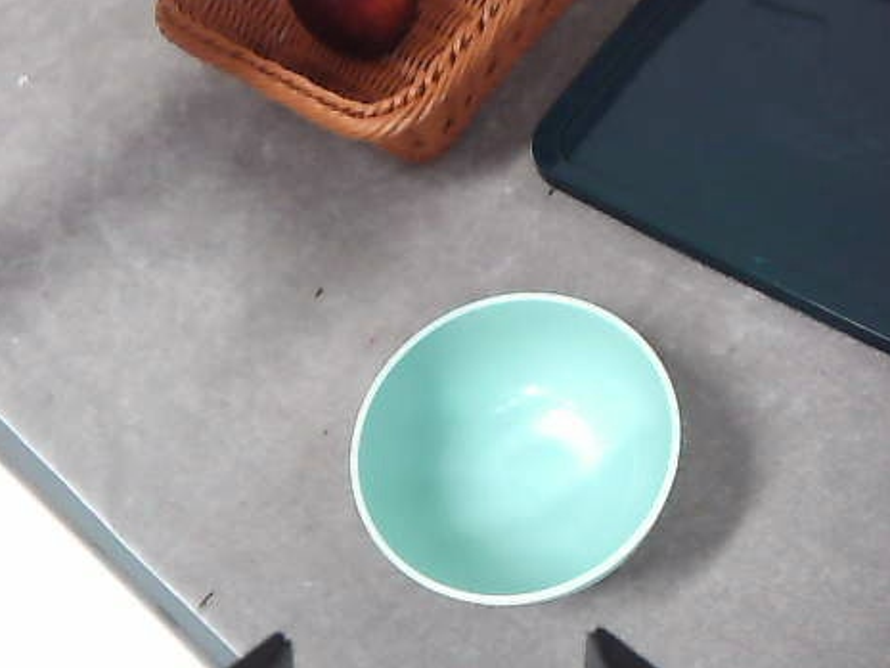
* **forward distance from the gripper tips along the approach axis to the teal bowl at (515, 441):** 0.237 metres
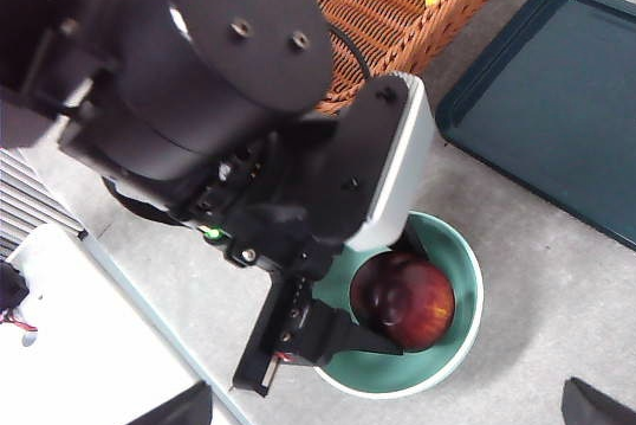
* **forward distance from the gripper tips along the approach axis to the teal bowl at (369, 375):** 0.176 metres
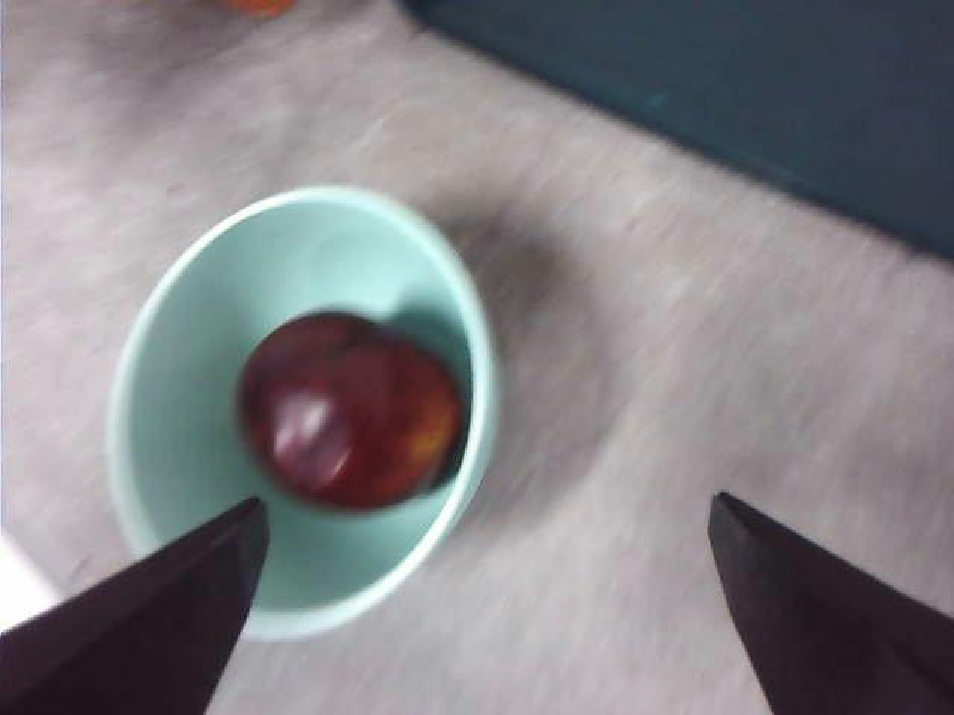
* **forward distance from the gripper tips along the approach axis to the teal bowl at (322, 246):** 0.111 metres
